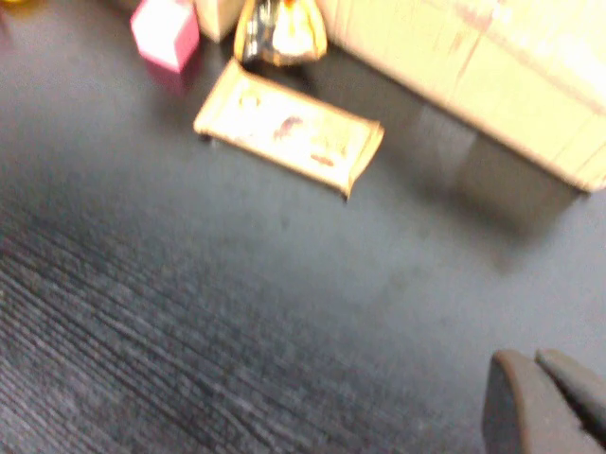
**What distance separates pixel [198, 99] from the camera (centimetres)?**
approx. 47.8 cm

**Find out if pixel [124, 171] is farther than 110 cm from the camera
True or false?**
false

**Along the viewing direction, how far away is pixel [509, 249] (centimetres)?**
approx. 45.0 cm

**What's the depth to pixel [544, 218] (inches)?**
approx. 18.1 in

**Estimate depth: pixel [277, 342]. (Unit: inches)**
approx. 16.2 in

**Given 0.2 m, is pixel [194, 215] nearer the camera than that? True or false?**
false

